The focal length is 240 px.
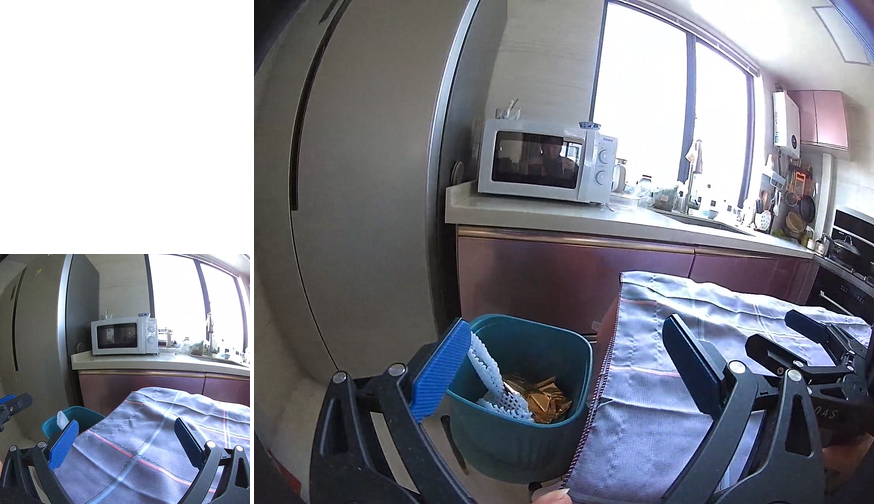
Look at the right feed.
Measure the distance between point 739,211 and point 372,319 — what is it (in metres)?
2.096

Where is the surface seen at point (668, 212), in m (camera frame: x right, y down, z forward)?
(0.503, -0.189, 1.103)

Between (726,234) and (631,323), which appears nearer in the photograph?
(631,323)

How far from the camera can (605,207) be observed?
78.0 cm

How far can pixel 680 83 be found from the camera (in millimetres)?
1099

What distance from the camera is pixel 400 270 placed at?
1.473 ft

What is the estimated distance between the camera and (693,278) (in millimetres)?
704

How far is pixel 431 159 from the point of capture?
16.06 inches

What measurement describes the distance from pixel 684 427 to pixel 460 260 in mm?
568

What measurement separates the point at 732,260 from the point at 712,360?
86.0cm

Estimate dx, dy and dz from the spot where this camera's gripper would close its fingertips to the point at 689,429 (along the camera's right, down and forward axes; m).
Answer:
(0.108, 0.122, 0.014)

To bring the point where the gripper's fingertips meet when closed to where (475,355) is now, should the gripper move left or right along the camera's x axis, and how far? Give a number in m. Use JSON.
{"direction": "left", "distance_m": 0.116}

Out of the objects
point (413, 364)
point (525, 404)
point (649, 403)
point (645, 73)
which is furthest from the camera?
point (645, 73)

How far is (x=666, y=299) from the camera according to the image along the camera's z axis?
0.359m

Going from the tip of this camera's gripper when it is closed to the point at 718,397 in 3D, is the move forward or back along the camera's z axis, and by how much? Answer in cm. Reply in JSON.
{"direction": "back", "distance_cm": 7.7}

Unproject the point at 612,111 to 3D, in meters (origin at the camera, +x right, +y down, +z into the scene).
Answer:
(0.247, -0.736, 1.109)

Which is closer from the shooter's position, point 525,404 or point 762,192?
point 525,404

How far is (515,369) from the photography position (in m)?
0.365

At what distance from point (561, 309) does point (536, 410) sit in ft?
1.221

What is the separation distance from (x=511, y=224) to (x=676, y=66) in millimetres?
1460

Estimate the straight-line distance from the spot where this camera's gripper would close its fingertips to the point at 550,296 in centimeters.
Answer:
50.6

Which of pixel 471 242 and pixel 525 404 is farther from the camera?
pixel 471 242

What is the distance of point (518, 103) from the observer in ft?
2.994

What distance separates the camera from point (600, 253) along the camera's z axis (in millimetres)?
607

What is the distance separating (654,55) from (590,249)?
132.9 centimetres

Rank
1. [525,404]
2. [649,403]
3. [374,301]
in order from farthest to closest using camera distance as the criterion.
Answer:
[374,301] > [525,404] > [649,403]

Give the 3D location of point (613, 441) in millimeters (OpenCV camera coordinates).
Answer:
(36, 147, 138)
